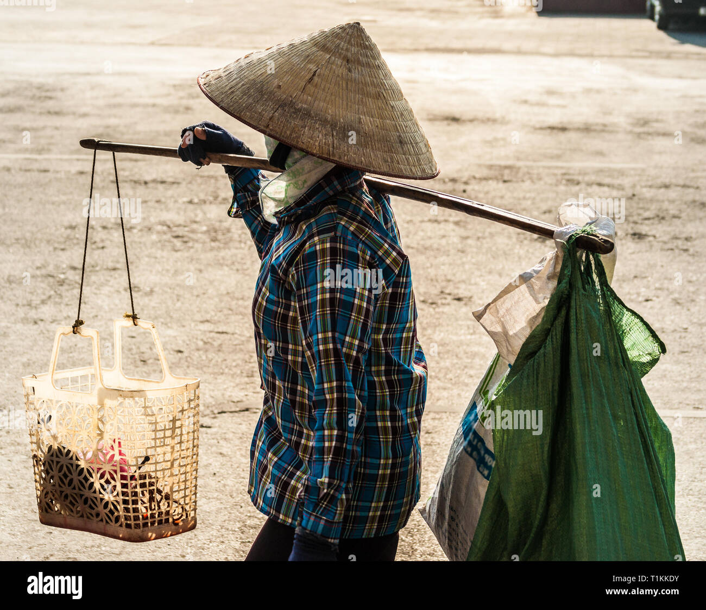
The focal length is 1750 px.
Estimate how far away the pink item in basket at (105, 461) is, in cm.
511.7
